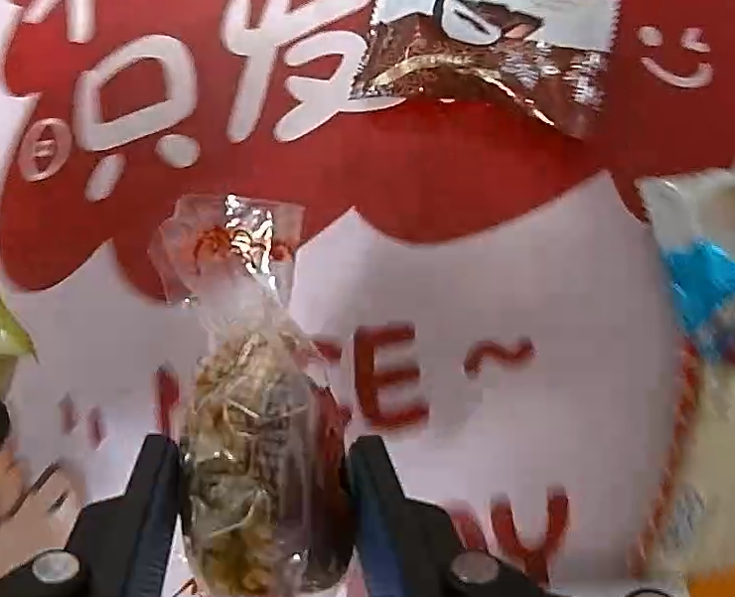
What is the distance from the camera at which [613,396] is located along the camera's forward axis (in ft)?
0.534

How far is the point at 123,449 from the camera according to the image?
0.646 feet

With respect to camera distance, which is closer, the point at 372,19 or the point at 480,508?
the point at 480,508

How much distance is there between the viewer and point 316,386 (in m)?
0.113

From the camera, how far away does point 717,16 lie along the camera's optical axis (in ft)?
0.559

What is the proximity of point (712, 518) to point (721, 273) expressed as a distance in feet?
0.209

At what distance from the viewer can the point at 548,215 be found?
0.176 m

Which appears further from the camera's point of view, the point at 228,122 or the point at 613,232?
the point at 228,122

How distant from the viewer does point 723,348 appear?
0.143 metres

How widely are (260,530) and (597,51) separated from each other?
16.1cm

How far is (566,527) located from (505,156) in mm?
111

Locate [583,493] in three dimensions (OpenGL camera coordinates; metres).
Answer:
(0.063, -0.055, -0.160)

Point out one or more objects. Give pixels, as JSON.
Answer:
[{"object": "clear-wrapped snack", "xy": [251, 455]}]

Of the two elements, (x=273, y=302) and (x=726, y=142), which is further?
(x=726, y=142)

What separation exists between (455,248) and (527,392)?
0.156 feet

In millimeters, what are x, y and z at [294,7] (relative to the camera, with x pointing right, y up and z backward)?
(-24, 110, -211)

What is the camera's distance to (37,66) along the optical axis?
24.3 centimetres

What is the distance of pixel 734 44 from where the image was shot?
16.8 cm
